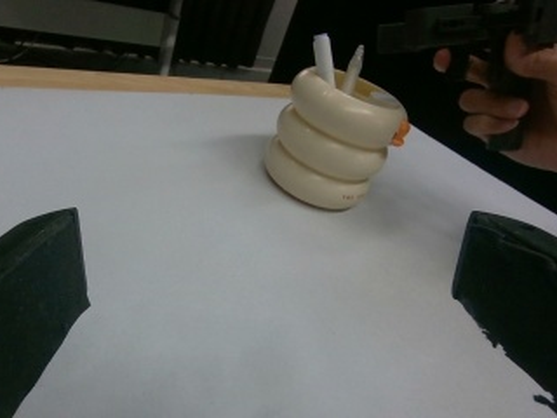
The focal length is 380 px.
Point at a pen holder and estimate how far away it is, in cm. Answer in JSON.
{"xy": [340, 128], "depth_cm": 28.8}
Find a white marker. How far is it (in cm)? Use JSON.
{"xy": [321, 42], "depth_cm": 28.8}
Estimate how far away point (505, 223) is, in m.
0.082
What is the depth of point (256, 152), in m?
0.387
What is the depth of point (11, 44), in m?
1.789
